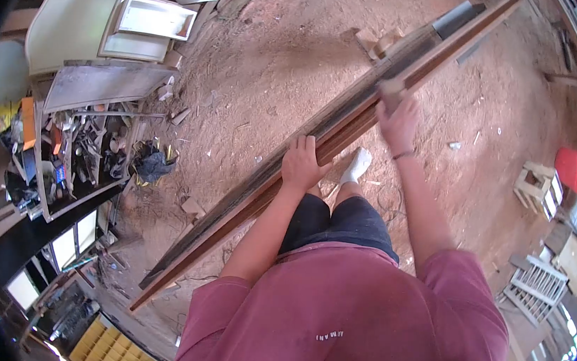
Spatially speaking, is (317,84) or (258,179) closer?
(258,179)

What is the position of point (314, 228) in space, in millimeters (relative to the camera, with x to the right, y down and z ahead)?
(75, 139, 618)

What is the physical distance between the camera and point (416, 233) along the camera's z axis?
1.314ft

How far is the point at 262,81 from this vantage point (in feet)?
4.026

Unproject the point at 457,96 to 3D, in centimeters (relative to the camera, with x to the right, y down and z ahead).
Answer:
(114.4, -56.9, 104.8)

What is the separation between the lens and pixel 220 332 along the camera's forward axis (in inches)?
8.91

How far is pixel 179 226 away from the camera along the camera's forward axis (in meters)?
1.633

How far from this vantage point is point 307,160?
0.533 meters

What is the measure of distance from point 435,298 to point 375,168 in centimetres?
116.7

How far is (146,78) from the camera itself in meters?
0.941

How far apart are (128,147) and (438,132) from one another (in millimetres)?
2288

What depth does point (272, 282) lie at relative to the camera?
0.347 metres

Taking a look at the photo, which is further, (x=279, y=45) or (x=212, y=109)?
(x=212, y=109)

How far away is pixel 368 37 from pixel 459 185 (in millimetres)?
1210

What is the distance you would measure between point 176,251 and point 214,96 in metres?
0.974

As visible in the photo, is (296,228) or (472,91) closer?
(296,228)

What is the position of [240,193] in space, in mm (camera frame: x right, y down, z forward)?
(-149, 39, 663)

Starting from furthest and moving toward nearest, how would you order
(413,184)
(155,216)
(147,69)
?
(155,216) → (147,69) → (413,184)

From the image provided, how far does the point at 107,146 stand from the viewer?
4.074 ft

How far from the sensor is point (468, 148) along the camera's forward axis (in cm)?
114.3

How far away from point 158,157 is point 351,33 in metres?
1.579

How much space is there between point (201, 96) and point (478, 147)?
2001mm

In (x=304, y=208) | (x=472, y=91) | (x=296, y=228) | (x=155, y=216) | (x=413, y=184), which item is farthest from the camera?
(x=155, y=216)
